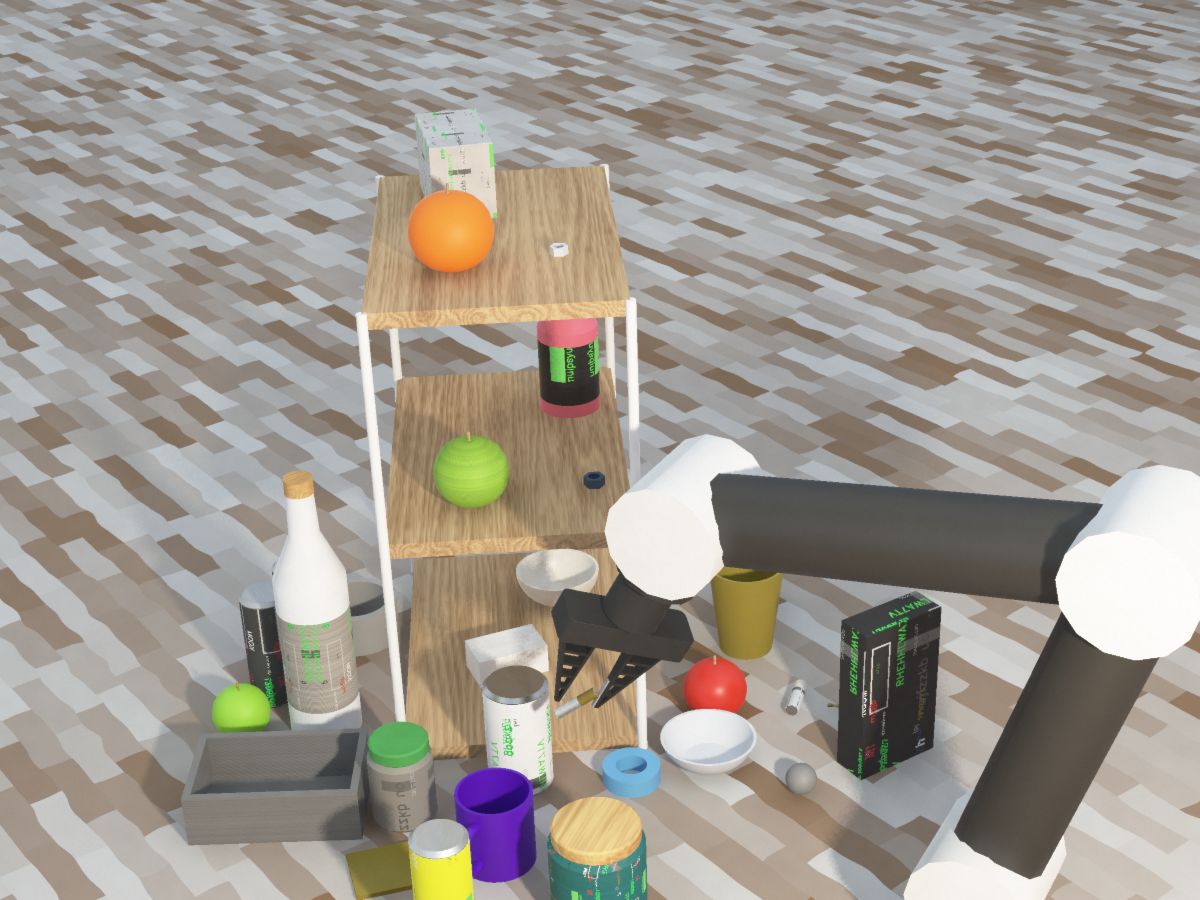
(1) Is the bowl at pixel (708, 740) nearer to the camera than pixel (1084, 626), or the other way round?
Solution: pixel (1084, 626)
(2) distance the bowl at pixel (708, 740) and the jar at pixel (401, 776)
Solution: 0.34 metres
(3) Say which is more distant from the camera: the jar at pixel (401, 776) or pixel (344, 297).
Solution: pixel (344, 297)
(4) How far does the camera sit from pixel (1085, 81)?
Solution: 4.06 metres
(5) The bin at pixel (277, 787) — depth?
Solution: 1.91 metres
